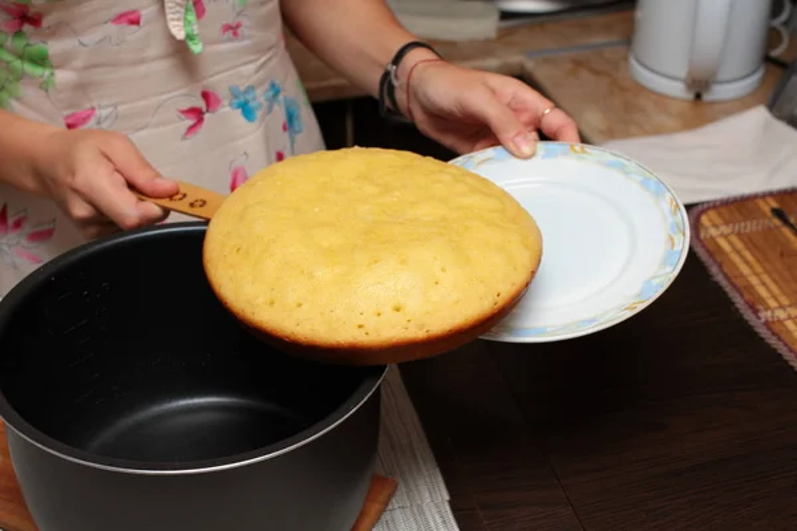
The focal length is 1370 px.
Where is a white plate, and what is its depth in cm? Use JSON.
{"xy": [589, 238], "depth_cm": 93.3}
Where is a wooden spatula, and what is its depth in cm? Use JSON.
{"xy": [190, 201], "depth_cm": 89.5}
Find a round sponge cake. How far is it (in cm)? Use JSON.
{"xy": [371, 254], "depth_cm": 79.6}
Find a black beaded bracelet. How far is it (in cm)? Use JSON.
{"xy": [391, 76], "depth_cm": 111.9}
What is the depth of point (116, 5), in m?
1.033
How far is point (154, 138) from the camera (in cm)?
110.4
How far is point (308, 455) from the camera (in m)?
0.749
